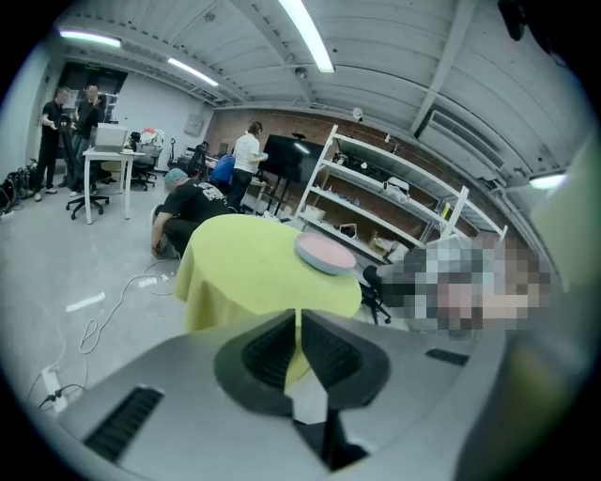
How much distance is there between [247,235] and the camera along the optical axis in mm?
474

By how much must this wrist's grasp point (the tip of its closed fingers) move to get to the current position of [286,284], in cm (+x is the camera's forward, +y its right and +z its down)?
(22.6, -3.5, 5.3)

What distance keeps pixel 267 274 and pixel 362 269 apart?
2.354 meters

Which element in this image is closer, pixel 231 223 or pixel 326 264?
pixel 326 264

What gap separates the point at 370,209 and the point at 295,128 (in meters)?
2.264

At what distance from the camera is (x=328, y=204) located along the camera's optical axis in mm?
2528

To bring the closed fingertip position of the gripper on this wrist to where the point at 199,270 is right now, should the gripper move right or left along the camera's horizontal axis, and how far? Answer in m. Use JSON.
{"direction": "left", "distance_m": 0.210}

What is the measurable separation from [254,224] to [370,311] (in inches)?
67.82

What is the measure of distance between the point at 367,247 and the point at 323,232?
0.955 metres

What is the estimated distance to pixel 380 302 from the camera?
138.3 centimetres

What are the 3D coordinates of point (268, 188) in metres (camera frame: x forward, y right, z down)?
(2.919, -0.647, -1.127)

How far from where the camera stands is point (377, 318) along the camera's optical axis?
129.2 cm

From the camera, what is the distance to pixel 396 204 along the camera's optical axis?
6.709 ft

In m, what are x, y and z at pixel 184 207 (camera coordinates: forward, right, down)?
(0.840, -0.809, -0.238)

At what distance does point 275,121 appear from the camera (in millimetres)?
2677

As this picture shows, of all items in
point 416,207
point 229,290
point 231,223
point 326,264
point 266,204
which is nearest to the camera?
point 229,290

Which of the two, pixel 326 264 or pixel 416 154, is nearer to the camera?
pixel 326 264

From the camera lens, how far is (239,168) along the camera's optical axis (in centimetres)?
183.9

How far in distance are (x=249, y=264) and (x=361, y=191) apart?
245.6cm

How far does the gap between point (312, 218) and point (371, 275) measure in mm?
1129

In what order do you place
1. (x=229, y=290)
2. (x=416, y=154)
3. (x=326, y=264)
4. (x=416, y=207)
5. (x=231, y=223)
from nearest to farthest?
(x=229, y=290) < (x=326, y=264) < (x=231, y=223) < (x=416, y=207) < (x=416, y=154)

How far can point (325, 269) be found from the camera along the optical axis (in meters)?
0.445

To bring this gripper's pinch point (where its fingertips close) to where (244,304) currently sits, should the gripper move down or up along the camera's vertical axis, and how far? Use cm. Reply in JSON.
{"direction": "down", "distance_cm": 6.3}

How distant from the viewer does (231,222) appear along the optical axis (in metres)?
0.512

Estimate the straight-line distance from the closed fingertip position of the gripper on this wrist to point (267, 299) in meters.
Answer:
0.184

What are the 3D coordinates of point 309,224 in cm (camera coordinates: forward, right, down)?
(272.2, 21.9, -30.1)

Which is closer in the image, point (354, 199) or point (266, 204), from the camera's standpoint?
point (354, 199)
